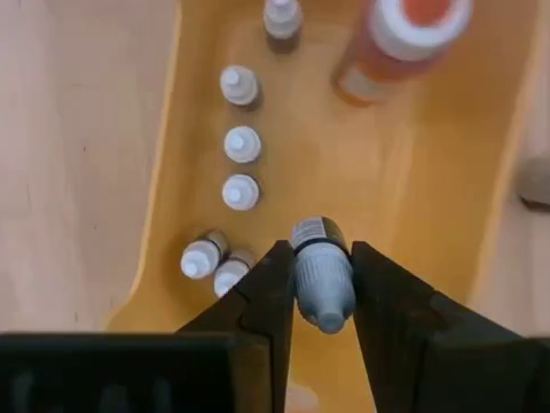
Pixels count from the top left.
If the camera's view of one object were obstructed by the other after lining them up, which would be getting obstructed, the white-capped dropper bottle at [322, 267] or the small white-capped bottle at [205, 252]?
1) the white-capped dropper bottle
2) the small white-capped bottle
2
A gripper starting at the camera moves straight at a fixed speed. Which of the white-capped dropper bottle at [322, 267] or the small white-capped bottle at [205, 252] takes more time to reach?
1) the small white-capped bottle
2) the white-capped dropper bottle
1
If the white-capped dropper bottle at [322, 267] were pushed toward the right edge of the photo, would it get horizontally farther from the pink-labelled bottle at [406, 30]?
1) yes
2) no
2
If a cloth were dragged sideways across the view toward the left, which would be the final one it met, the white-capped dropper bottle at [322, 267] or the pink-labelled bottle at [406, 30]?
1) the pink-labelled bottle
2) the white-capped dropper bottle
2
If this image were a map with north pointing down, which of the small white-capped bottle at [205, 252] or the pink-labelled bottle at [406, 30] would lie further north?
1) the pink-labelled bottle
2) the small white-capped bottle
2
